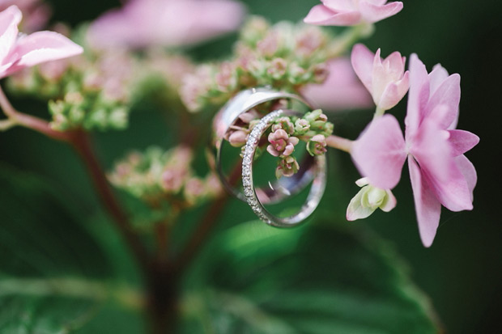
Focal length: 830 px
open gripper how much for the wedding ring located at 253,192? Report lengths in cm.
1.7 cm

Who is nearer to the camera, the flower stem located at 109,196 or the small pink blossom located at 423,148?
The small pink blossom

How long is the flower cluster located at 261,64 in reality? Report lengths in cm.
2.9 cm

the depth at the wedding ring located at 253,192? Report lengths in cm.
13.5 cm

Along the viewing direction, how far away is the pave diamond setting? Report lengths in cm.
13.3 cm

